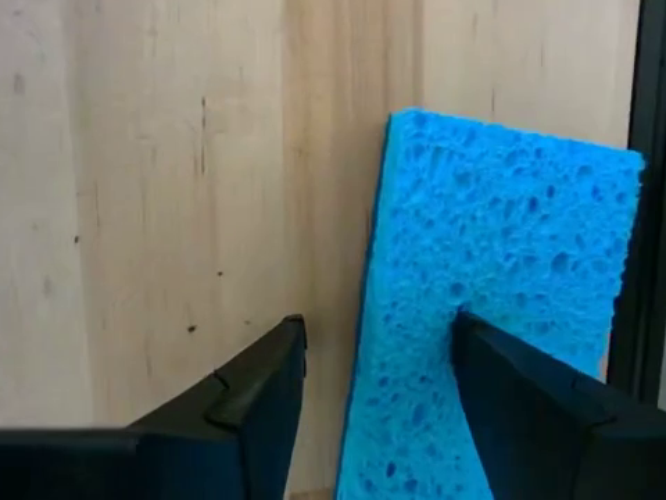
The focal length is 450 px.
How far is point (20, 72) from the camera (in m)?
0.084
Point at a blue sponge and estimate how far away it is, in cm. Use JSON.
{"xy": [507, 203], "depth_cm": 9.9}
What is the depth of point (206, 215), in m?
0.096
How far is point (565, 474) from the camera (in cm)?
6.1
